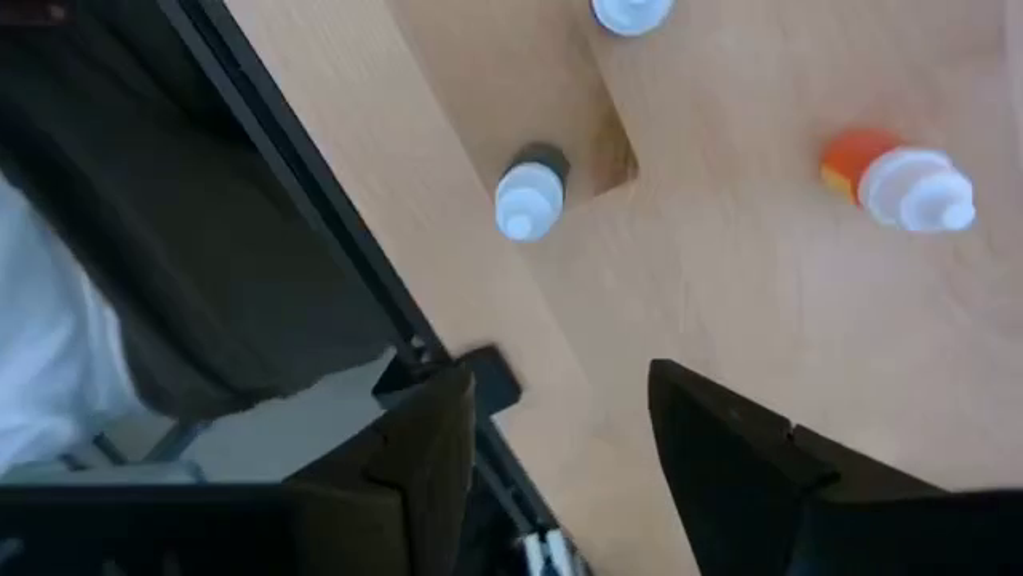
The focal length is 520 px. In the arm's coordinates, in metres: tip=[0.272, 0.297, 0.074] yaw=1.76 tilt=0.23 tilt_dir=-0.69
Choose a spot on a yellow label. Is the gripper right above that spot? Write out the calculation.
Yellow label: at (836, 181)
Spot straight below the gripper: (583, 243)
Offset right in the image ≈ 0.068 m
Offset up in the image ≈ 0.028 m
Image right, in the arm's axes = (cos(yaw), sin(yaw)) = (cos(1.76), sin(1.76)) = (-0.188, 0.982)
Image up, in the arm's axes = (-sin(yaw), cos(yaw)) = (-0.982, -0.188)
Move = offset right × image right + offset up × image up = 0.068 × (-0.188, 0.982) + 0.028 × (-0.982, -0.188) = (-0.040, 0.062) m
Goal = tip + move = (0.272, 0.297) + (-0.040, 0.062) = (0.232, 0.359) m
Distance to move = √((-0.040)² + 0.062²) = 0.074 m
Lined up (within 0.02 m)? 0.074 ≥ 0.02, so no
